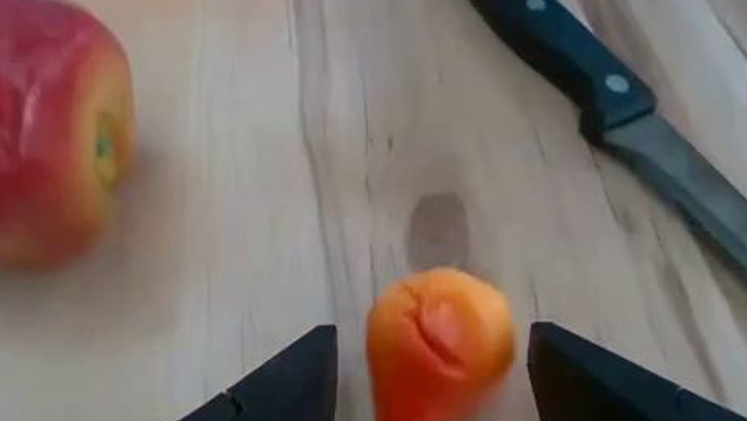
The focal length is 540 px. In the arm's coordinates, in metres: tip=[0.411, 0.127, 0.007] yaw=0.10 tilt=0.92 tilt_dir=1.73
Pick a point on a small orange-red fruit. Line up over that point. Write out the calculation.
Small orange-red fruit: pixel (436, 350)
Spot straight below the gripper: (442, 343)
Offset right in the image: about -0.001 m
Offset up in the image: about -0.005 m
Image right, in the arm's axes = (cos(yaw), sin(yaw)) = (cos(0.10), sin(0.10)) = (0.995, 0.100)
Image up, in the arm's axes = (-sin(yaw), cos(yaw)) = (-0.100, 0.995)
Move = offset right * image right + offset up * image up = -0.001 * (0.995, 0.100) + (-0.005) * (-0.100, 0.995) = (0.000, -0.005) m
Target = tip + move = (0.411, 0.127) + (0.000, -0.005) = (0.411, 0.122) m
Distance to move = sqrt(0.000^2 + (-0.005)^2) = 0.005 m
Lined up to begin with (within 0.02 m)? 0.005 < 0.02, so yes
